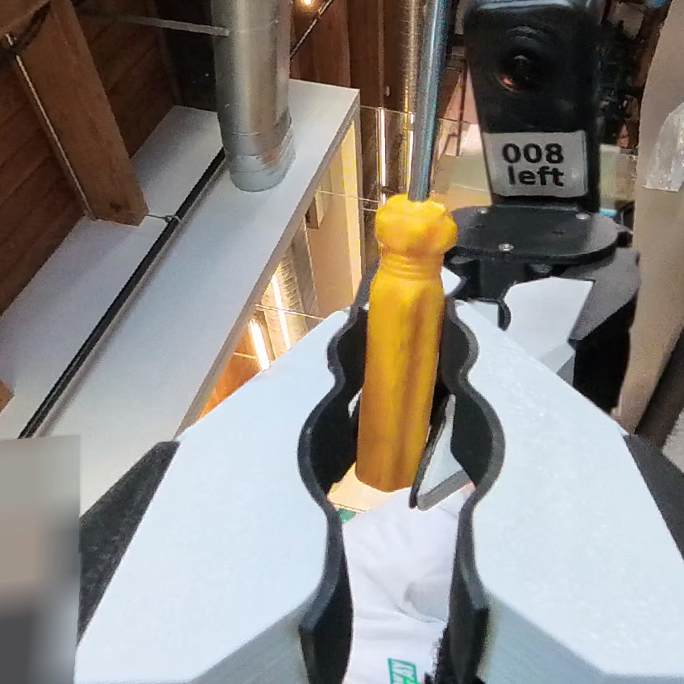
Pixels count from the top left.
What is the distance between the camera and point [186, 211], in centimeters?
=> 334.8 cm
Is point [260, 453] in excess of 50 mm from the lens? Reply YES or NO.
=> YES
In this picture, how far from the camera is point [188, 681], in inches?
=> 2.5 in
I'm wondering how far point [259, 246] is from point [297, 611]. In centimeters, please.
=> 335.9 cm
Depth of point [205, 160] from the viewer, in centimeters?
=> 380.4 cm
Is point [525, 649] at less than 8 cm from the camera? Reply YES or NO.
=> YES
